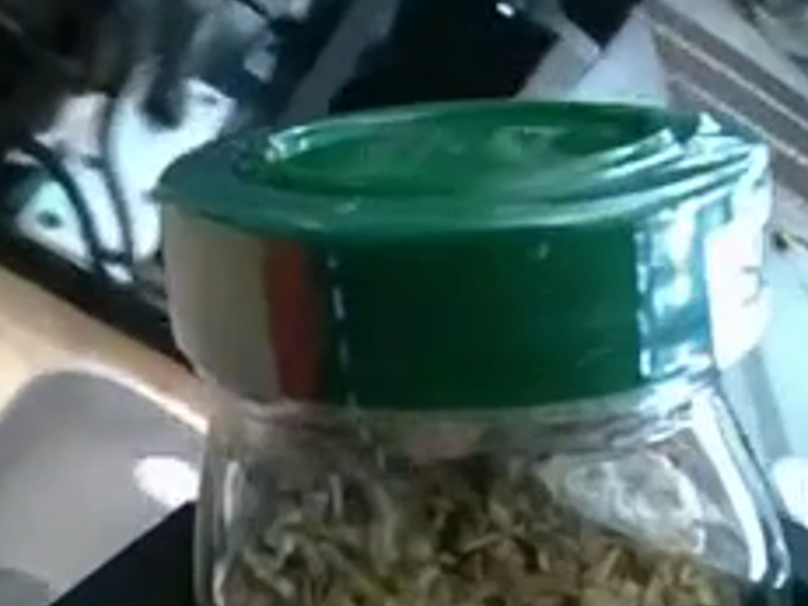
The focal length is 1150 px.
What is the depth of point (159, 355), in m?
0.51
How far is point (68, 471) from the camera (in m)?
0.41
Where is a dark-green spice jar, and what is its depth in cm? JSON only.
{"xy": [484, 450], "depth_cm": 7.7}
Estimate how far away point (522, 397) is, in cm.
7.3
